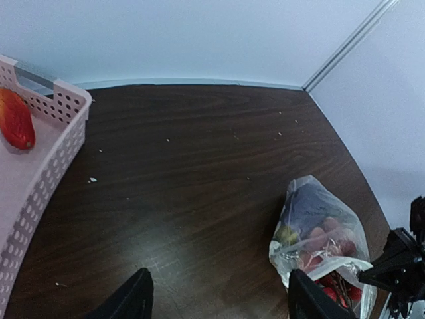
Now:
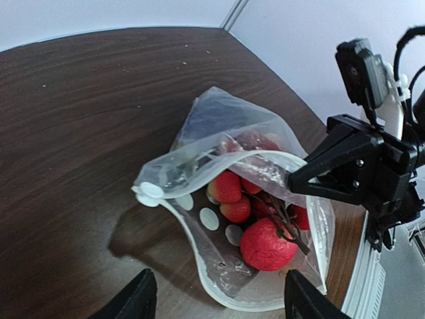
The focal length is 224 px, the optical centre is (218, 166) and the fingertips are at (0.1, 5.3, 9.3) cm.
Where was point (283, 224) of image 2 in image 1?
[342, 296]
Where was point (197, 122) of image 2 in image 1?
[300, 211]
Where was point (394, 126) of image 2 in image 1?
out of view
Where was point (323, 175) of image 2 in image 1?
[379, 274]
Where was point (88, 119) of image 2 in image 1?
[210, 185]
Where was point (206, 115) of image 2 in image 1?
[306, 206]
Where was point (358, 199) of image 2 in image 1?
[394, 290]
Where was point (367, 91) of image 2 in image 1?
[422, 231]
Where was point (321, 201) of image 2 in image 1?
[373, 287]
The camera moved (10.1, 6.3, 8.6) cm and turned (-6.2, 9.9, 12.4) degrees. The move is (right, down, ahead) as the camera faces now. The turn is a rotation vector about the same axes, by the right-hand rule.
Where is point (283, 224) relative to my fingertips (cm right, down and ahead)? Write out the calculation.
In image 1: (342, 296)
Lens distortion: too large to triangulate
Depth ≈ 22.8 cm
Right of the camera ≈ 7.1 cm
Down from the camera ≈ 6.3 cm
From the fingertips = (right, down, depth) - fingertips = (7.1, 6.3, 22.8) - (0.1, 5.3, 9.3) = (7.0, 1.0, 13.5) cm
Between the fingers? no
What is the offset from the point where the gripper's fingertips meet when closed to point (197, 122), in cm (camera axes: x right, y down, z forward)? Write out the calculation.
In image 1: (300, 211)
Lens distortion: too large to triangulate
Depth ≈ 26.3 cm
Right of the camera = (x - centre x) * depth / focal length = (197 - 218) * 26.3 / 224 = -2.5 cm
Down from the camera = (y - centre y) * depth / focal length = (122 - 166) * 26.3 / 224 = -5.2 cm
From the fingertips = (right, down, depth) - fingertips = (-2.5, -5.2, 26.3) - (0.1, 5.3, 9.3) = (-2.6, -10.5, 17.0) cm
Between the fingers? no
